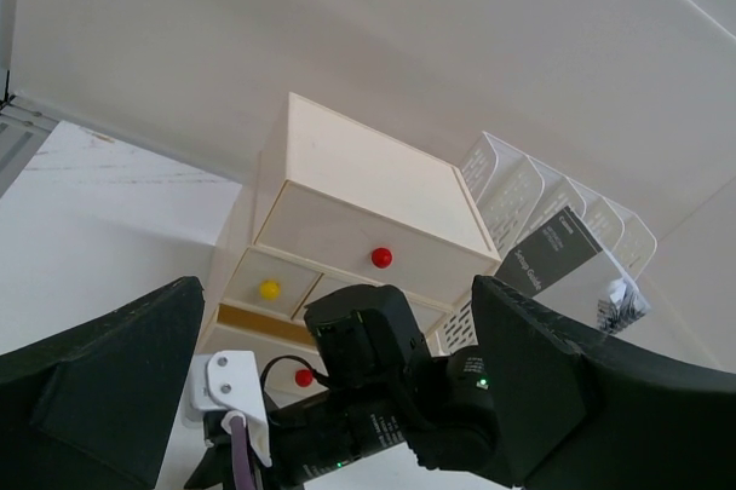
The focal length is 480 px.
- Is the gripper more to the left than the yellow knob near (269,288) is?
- No.
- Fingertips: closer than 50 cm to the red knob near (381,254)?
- Yes.
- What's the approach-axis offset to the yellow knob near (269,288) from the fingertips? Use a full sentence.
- Along the gripper's pointing direction, the yellow knob near (269,288) lies ahead of the fingertips by 16.1 cm.
